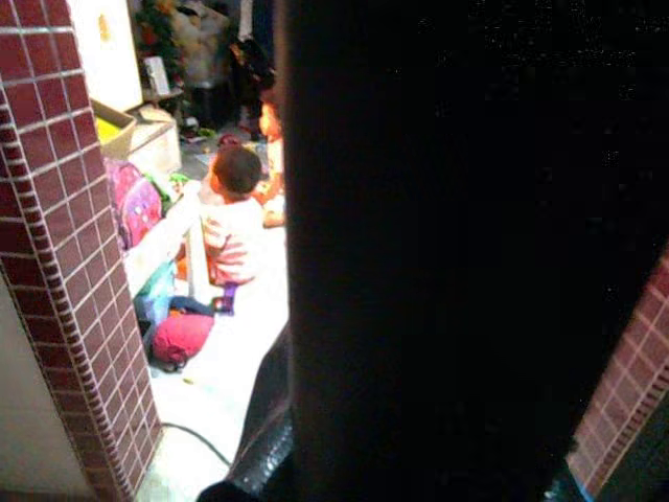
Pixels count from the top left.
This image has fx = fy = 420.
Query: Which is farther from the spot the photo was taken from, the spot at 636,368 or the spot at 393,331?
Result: spot at 636,368
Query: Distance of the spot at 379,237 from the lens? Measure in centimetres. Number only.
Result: 6.1
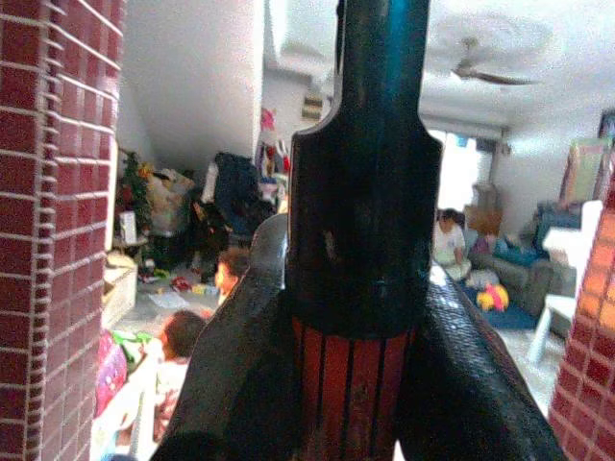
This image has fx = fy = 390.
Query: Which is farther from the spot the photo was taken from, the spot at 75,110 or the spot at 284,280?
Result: spot at 75,110
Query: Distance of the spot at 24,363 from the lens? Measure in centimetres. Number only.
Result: 49.7
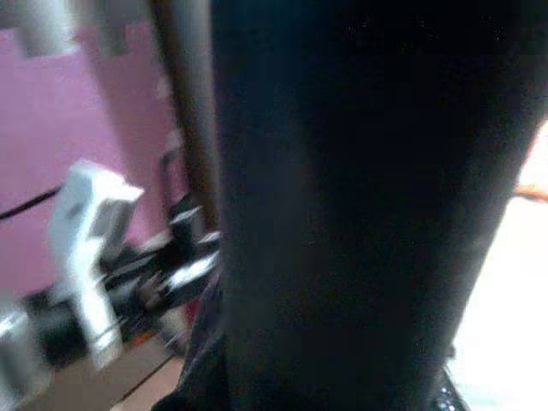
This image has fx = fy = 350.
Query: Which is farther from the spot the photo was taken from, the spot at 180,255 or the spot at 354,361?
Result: spot at 180,255
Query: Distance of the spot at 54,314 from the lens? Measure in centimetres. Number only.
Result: 20.1
